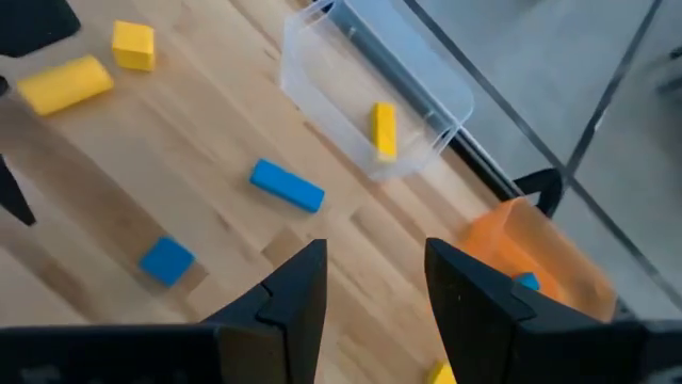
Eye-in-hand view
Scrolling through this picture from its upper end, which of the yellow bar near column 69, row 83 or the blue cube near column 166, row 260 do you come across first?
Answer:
the yellow bar
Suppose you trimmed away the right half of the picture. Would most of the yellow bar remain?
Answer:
yes
